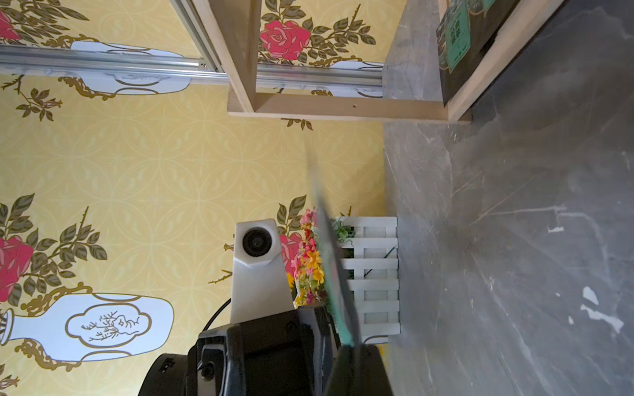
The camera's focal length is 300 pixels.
1. How far into the scene is pixel (280, 101), counting from the camera? No need to be exact. Don't use digits.
Two hundred seventy-six millimetres.
2. How far into the scene is pixel (378, 228), counting from the camera? No need to be exact. Don't use digits.
Five hundred sixty-one millimetres.
3. How far into the scene is pixel (105, 205), counting from the camera? No need to be exact. Don't use digits.
Seven hundred eighteen millimetres.
4. How far into the scene is pixel (230, 48), counting from the camera? No need to be exact. Don't use digits.
One hundred ninety-eight millimetres.
5. How far into the scene is pixel (471, 179), counting from the camera? No need to be exact. Don't use digits.
Two hundred seventy-six millimetres.
6. How far into the scene is pixel (553, 188), counting from the camera? No need to be exact. Don't use digits.
One hundred seventy-two millimetres.
7. Can you measure pixel (378, 228) to pixel (280, 101)? No need to be exact. Don't use digits.
Three hundred fifty-one millimetres.
8. How far does the camera sit from pixel (36, 176)? No need to be exact. Don't use digits.
Seven hundred twenty-five millimetres.
